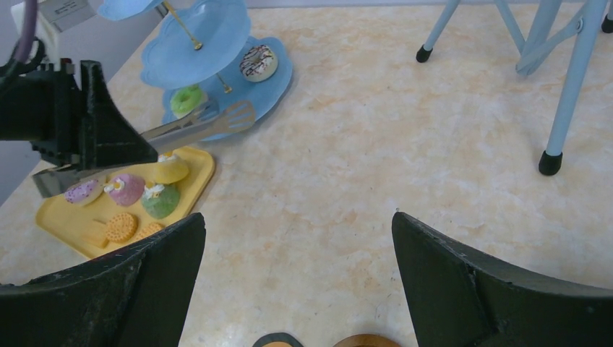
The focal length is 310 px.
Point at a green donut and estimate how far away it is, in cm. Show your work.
Location: (187, 98)
Edges: (171, 110), (201, 89)
Size in the image = sqrt((201 - 171)**2 + (110 - 89)**2) = 37 px
Real size ~ 6.5 cm
Depth = focal length * real size / size in the image = 310 * 6.5 / 37 = 54.5 cm
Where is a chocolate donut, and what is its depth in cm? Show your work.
Location: (257, 63)
Edges: (245, 78), (272, 50)
Size in the image = sqrt((272 - 245)**2 + (78 - 50)**2) = 39 px
Real size ~ 6.7 cm
Depth = focal length * real size / size in the image = 310 * 6.7 / 39 = 53.3 cm
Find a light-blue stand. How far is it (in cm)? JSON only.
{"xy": [217, 37], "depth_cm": 49.0}
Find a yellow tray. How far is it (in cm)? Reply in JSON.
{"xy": [202, 165], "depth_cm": 50.6}
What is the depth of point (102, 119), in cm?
29.6
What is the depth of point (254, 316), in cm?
36.5
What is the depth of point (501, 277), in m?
0.073
